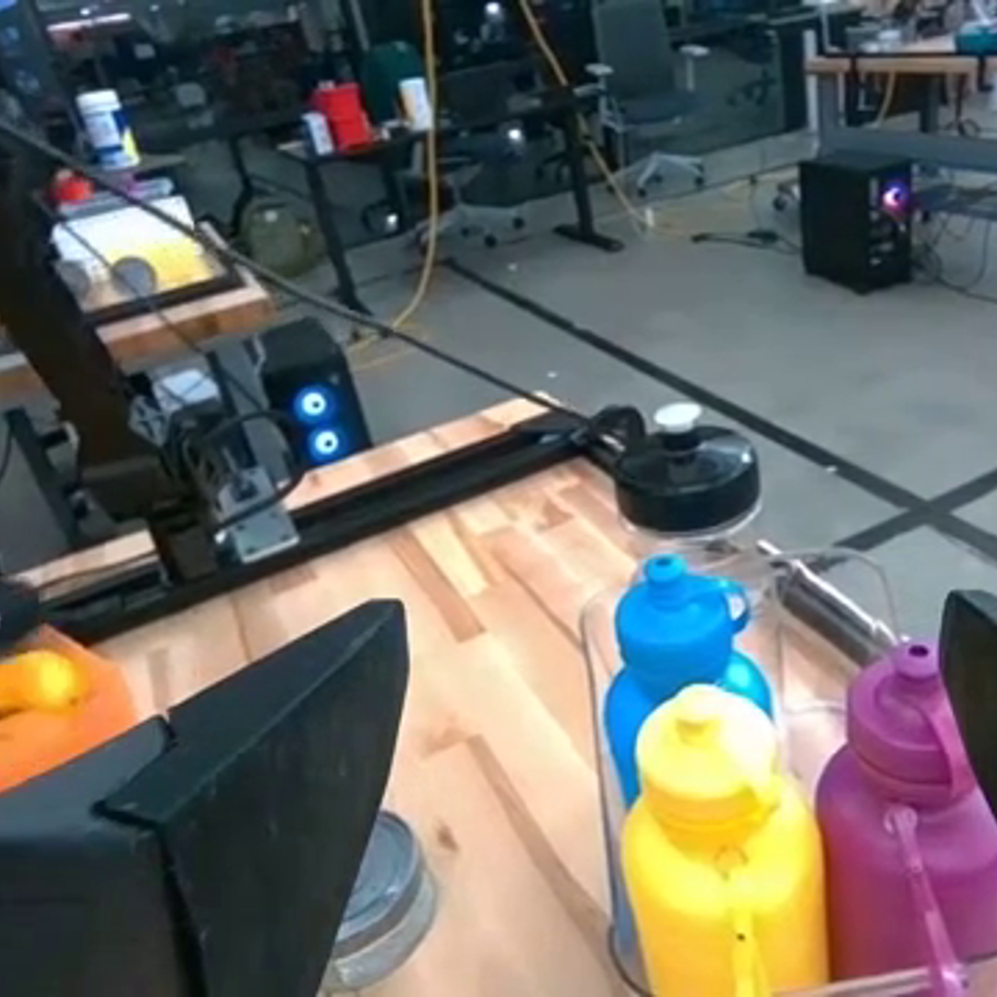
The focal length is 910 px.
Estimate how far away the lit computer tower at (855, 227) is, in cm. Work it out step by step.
Real span: about 49.3 cm
Endpoints: (855, 156), (855, 289)
Span in pixels = 289 - 156 = 133 px
Depth = focal length * real span / span in pixels = 910 * 49.3 / 133 = 337.3 cm
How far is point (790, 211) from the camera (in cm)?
439.3
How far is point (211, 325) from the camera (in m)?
1.306
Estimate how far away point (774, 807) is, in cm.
30.1
